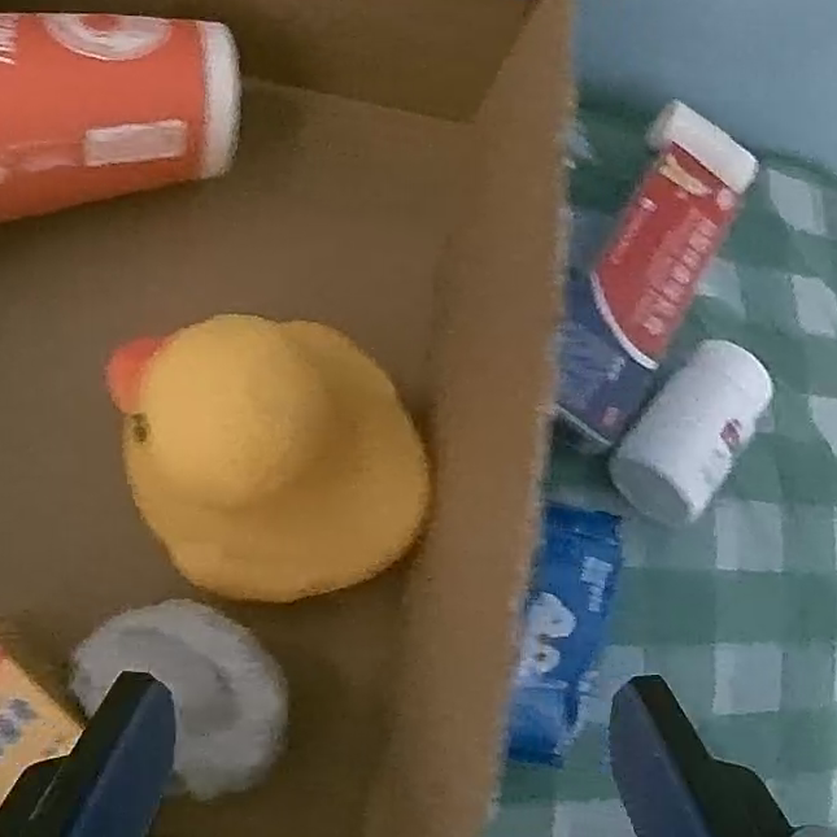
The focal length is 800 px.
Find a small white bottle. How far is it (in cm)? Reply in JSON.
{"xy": [668, 465], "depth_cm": 26.5}
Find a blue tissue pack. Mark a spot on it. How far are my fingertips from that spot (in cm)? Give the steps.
Where the fingertips would meet: pixel (387, 686), depth ≈ 13.1 cm
Blue tissue pack: pixel (575, 571), depth ≈ 27.1 cm
Forward = object depth - fingertip depth = 27.1 - 13.1 = 14.0 cm
Right of the fingertips ≈ 6.5 cm
Down from the fingertips ≈ -0.3 cm
Distance = √(forward² + right² + down²) = √(14.0² + 6.5² + (-0.3)²) = 15.4 cm
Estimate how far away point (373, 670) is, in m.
0.26
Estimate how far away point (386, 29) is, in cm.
24.9
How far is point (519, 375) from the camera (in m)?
0.19
